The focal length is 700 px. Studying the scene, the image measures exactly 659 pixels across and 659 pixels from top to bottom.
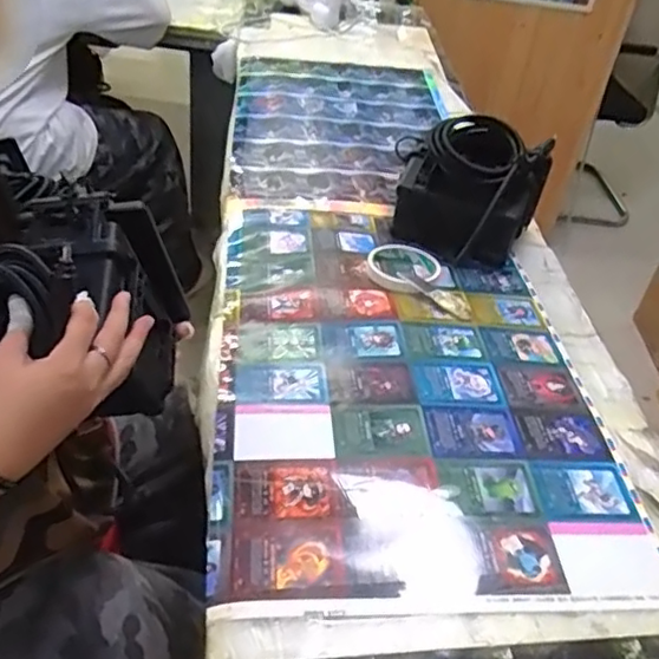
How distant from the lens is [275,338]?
2.446 feet

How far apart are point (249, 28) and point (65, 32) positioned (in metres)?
0.37

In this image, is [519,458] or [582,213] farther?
[582,213]

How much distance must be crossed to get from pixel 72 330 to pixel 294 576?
0.25m

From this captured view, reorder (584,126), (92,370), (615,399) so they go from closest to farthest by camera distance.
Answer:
1. (92,370)
2. (615,399)
3. (584,126)

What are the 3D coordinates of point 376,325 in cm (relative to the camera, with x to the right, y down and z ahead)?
(5.2, -0.5, 77.2)

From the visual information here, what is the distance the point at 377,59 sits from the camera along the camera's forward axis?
4.749ft

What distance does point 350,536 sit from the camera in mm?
573

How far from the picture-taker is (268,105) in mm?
1170

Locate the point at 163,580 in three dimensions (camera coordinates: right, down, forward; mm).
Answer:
(-175, 265, 738)

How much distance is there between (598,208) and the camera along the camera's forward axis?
2375 millimetres

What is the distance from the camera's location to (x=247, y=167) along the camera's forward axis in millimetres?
1036

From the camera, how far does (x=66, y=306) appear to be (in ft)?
1.56

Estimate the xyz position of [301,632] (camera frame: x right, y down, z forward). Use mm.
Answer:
(-20, 222, 512)

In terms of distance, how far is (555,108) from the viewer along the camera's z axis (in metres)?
1.95

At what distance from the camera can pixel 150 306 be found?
23.23 inches

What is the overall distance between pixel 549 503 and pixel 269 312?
35.4cm

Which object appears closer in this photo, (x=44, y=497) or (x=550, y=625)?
(x=550, y=625)

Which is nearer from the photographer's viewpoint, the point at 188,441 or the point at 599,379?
the point at 599,379

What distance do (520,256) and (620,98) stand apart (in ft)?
5.10

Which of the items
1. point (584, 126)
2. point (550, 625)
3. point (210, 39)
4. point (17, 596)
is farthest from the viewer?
point (584, 126)

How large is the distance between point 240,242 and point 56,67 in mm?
761

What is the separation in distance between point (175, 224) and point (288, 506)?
122.0cm
